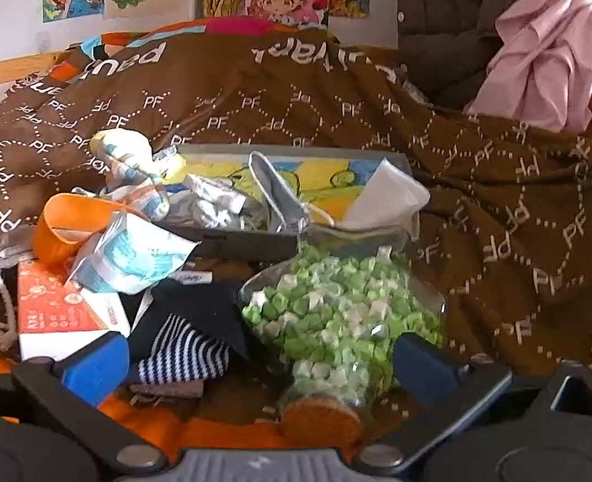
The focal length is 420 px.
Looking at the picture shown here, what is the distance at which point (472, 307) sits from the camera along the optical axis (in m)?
0.309

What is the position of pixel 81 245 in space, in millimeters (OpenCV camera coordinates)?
(-158, 4, 278)

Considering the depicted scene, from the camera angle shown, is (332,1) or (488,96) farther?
(332,1)

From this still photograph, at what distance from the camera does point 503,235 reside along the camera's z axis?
0.367 m

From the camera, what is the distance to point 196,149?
1.998 ft

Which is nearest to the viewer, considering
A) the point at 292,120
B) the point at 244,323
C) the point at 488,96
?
the point at 244,323

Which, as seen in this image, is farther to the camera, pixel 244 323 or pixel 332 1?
pixel 332 1

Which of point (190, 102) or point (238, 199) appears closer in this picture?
point (238, 199)

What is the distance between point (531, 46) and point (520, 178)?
0.241 m

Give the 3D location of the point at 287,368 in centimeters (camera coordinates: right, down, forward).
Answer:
(-0.4, 7.9, 25.0)

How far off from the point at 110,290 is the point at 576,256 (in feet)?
1.252

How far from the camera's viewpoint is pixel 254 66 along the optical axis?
2.388ft

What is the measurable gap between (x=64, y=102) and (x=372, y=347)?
2.368ft

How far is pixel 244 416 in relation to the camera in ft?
0.787

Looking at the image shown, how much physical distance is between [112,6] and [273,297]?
1257 mm

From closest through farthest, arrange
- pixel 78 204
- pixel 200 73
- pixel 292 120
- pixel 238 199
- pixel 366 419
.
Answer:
pixel 366 419 → pixel 78 204 → pixel 238 199 → pixel 292 120 → pixel 200 73

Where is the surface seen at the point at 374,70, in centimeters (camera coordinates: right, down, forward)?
(14.3, -30.1, 68.5)

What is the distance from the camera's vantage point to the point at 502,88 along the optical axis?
517 mm

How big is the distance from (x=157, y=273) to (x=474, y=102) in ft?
1.795

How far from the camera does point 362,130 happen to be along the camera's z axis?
638 mm

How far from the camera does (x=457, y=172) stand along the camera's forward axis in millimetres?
502

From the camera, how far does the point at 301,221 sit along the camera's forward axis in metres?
0.385

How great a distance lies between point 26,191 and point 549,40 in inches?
28.59
